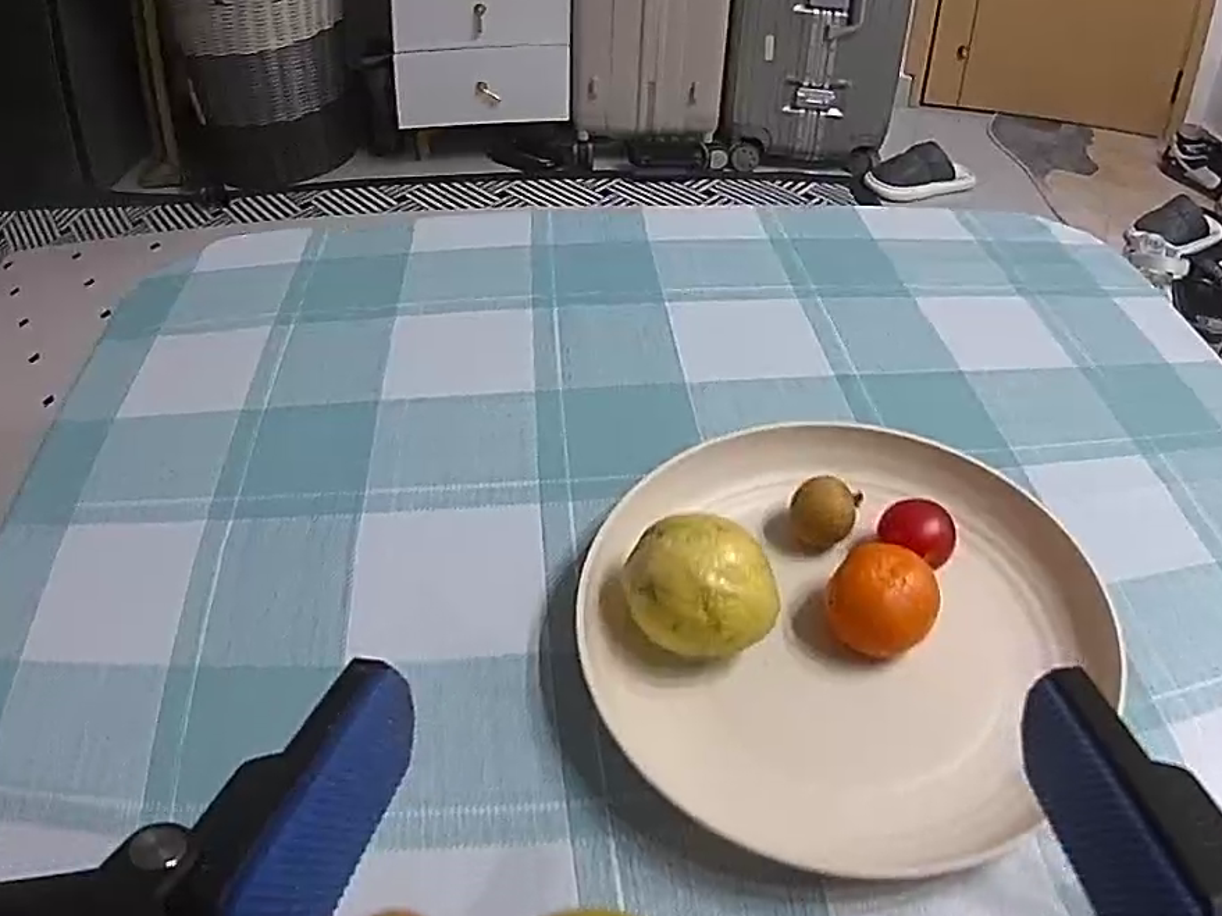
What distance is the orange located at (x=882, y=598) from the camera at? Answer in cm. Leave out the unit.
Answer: 35.0
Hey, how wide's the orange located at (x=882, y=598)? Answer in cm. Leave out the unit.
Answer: 4.8
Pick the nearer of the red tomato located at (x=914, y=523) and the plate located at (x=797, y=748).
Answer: plate
